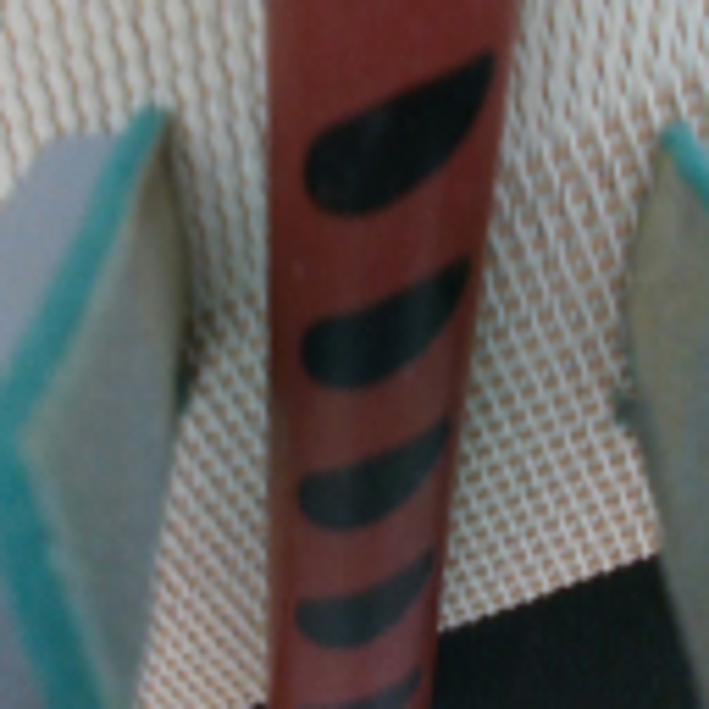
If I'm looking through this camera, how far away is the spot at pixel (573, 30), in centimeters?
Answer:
Estimated at 6.9cm.
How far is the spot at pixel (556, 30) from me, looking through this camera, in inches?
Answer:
Looks like 2.7in.
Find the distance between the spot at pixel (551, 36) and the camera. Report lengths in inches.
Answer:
It's roughly 2.7in from the lens.
